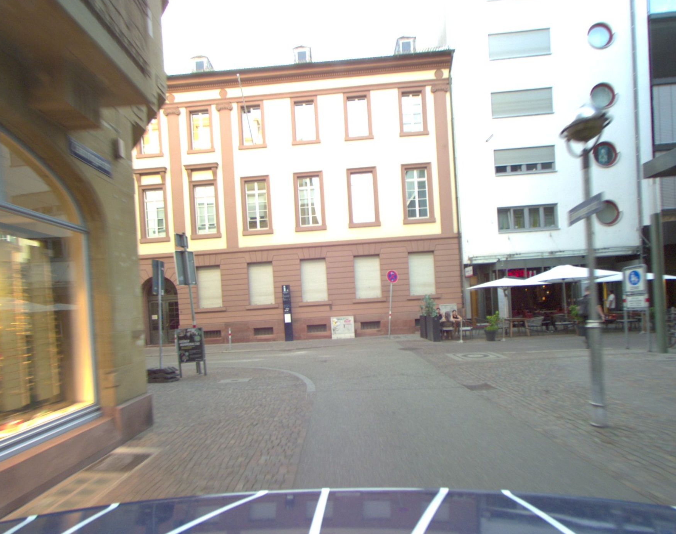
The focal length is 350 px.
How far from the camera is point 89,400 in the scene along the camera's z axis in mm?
3769

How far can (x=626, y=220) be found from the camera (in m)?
17.9

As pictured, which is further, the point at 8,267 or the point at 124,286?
the point at 124,286

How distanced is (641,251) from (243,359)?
19261mm

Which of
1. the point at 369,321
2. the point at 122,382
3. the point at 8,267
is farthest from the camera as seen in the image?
the point at 369,321

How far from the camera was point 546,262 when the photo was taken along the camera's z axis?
17749 mm

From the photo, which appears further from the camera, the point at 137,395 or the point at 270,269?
the point at 270,269

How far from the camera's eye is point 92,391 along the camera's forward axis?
12.4ft

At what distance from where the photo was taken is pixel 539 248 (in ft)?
58.6

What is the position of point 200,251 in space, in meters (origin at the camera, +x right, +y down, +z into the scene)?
(-7.10, -0.77, 18.02)

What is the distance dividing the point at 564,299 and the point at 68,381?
2065 centimetres

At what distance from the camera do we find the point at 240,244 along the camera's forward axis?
1799 cm

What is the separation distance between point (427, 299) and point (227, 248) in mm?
10373

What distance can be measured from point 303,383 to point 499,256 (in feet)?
44.9

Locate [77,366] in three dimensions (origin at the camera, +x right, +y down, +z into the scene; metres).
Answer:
(-3.08, 1.16, 3.90)

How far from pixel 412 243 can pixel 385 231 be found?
1.50m

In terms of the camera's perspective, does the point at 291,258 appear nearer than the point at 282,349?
No

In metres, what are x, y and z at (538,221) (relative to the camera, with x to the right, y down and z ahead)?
(10.09, -2.20, 18.59)

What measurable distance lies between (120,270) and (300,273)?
1344 cm

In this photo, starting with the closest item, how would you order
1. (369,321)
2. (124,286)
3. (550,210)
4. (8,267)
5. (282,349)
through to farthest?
(8,267) < (124,286) < (282,349) < (369,321) < (550,210)

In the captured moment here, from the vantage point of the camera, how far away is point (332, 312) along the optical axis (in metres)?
17.5

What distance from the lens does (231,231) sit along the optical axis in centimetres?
1803

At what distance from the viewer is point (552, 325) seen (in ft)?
51.1
